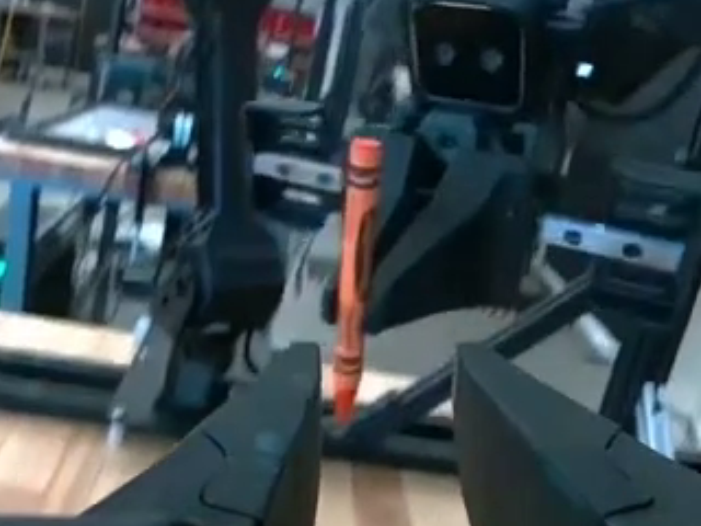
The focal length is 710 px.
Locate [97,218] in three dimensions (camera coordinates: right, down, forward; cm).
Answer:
(-92.3, -16.4, 255.2)

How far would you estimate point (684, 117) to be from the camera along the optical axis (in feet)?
1.787

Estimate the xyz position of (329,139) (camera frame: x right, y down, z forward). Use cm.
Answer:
(-0.9, -5.3, 30.2)

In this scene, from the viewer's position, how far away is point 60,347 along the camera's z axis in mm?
656

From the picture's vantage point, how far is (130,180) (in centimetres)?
152.1

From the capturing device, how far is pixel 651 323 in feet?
0.840

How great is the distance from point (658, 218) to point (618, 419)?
40.2cm

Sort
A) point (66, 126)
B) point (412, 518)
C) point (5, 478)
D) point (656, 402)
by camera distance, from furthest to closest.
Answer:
point (66, 126), point (656, 402), point (412, 518), point (5, 478)

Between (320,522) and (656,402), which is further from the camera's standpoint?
(656,402)

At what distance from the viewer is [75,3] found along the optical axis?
5085 millimetres

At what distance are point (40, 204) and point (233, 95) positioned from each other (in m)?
1.170

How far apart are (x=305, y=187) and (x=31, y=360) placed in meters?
0.411

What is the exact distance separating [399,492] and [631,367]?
216 millimetres

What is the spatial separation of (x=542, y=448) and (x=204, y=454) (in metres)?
0.033

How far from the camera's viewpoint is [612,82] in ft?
0.987

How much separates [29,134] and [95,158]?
0.225 metres

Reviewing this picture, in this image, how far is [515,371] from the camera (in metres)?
0.093

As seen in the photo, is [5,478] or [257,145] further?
[5,478]

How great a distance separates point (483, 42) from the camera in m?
0.259

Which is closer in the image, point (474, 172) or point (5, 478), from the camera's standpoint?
point (474, 172)

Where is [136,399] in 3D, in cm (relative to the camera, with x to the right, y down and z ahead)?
(-17.3, 11.0, 56.9)

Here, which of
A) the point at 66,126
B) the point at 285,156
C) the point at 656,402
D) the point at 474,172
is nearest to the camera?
the point at 474,172

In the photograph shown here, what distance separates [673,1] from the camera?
280 millimetres
